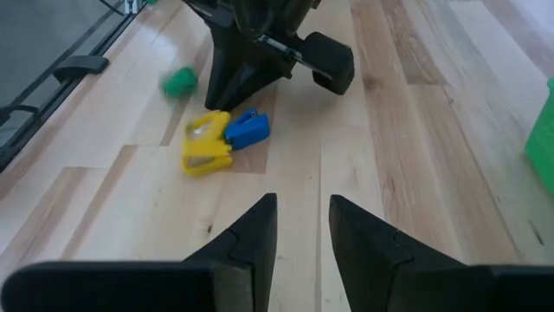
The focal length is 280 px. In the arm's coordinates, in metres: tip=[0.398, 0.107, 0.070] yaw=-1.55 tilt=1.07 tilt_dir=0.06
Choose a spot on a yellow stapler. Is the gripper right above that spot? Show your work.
Yellow stapler: pixel (206, 155)
Where the gripper would land: (305, 277)
Gap right in the picture: about -0.072 m
Gap up in the picture: about 0.089 m
Picture right, in the arm's axes = (cos(yaw), sin(yaw)) = (cos(-1.55), sin(-1.55)) = (0.021, -1.000)
Picture up, in the arm's axes = (-sin(yaw), cos(yaw)) = (1.000, 0.021)
Move = gap right * picture right + gap up * picture up = -0.072 * (0.021, -1.000) + 0.089 * (1.000, 0.021) = (0.087, 0.074) m
Target = tip + move = (0.398, 0.107) + (0.087, 0.074) = (0.485, 0.181) m
Length of the move = sqrt(0.087^2 + 0.074^2) = 0.114 m
Lined up (within 0.02 m)? 0.114 >= 0.02, so no
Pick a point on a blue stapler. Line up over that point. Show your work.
Blue stapler: pixel (247, 130)
Where the gripper would land: (305, 277)
Gap right in the picture: about -0.041 m
Gap up in the picture: about 0.111 m
Picture right, in the arm's axes = (cos(yaw), sin(yaw)) = (cos(-1.55), sin(-1.55)) = (0.021, -1.000)
Picture up, in the arm's axes = (-sin(yaw), cos(yaw)) = (1.000, 0.021)
Move = gap right * picture right + gap up * picture up = -0.041 * (0.021, -1.000) + 0.111 * (1.000, 0.021) = (0.110, 0.043) m
Target = tip + move = (0.398, 0.107) + (0.110, 0.043) = (0.508, 0.150) m
Length of the move = sqrt(0.110^2 + 0.043^2) = 0.118 m
Lined up before the move (within 0.02 m)? 0.118 >= 0.02, so no
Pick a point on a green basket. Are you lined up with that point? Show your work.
Green basket: pixel (539, 147)
Where the gripper would land: (305, 277)
Gap right in the picture: about 0.173 m
Gap up in the picture: about 0.079 m
Picture right, in the arm's axes = (cos(yaw), sin(yaw)) = (cos(-1.55), sin(-1.55)) = (0.021, -1.000)
Picture up, in the arm's axes = (-sin(yaw), cos(yaw)) = (1.000, 0.021)
Move = gap right * picture right + gap up * picture up = 0.173 * (0.021, -1.000) + 0.079 * (1.000, 0.021) = (0.083, -0.171) m
Target = tip + move = (0.398, 0.107) + (0.083, -0.171) = (0.481, -0.064) m
Length of the move = sqrt(0.083^2 + (-0.171)^2) = 0.190 m
Lined up (within 0.02 m)? 0.190 >= 0.02, so no
